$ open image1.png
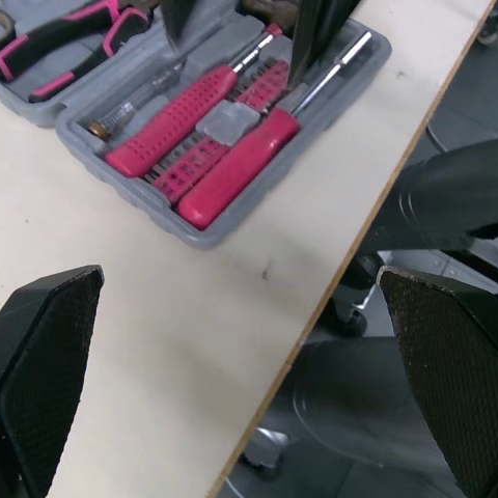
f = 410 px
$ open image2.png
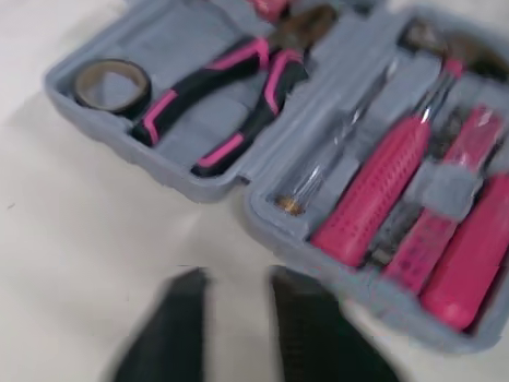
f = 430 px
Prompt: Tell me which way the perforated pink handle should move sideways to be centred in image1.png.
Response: Right.

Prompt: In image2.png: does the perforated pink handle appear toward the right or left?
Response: Right.

